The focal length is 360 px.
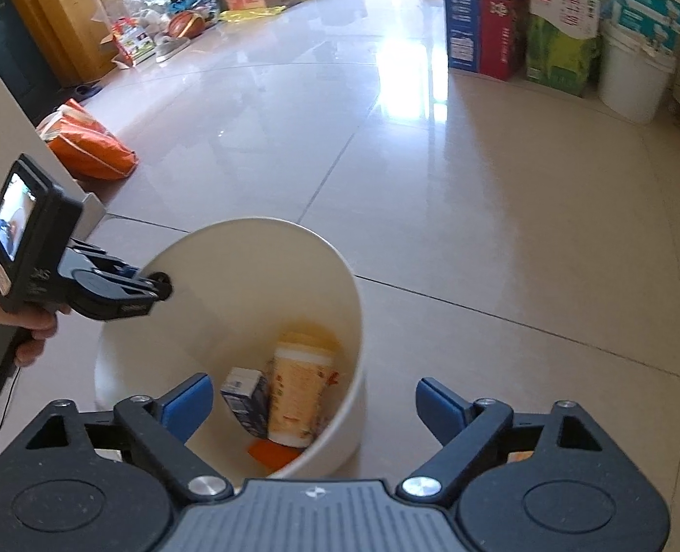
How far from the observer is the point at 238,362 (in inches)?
19.16

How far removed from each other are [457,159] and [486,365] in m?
0.468

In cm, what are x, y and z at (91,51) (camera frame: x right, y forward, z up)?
(-165.0, 170.8, 158.3)

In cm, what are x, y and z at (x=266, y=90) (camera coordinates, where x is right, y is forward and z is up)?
(-23.4, 109.8, 62.6)

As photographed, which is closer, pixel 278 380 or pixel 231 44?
pixel 278 380

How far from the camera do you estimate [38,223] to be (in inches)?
6.03

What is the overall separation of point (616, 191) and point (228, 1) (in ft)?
7.612

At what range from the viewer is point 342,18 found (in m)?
1.481

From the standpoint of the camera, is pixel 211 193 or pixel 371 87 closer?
pixel 211 193

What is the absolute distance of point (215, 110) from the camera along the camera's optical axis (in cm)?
108.6

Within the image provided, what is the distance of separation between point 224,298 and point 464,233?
441 millimetres

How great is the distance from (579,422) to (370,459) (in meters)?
0.440

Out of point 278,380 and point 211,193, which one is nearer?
point 278,380

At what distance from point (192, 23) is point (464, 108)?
1.917m

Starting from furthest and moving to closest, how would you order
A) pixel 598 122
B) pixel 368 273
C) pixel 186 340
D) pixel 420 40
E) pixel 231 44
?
pixel 231 44
pixel 420 40
pixel 598 122
pixel 368 273
pixel 186 340

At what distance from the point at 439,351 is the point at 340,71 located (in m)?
0.981

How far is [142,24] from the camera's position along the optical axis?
1762mm

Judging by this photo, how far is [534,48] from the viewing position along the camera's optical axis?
840 mm

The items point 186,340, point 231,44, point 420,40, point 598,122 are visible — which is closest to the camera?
point 186,340

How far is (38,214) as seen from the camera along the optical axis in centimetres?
15.2

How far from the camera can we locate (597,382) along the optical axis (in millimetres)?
453

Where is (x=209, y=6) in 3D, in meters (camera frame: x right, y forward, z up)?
(-0.813, 1.815, 1.799)

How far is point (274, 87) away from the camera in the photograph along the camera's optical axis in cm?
110.0
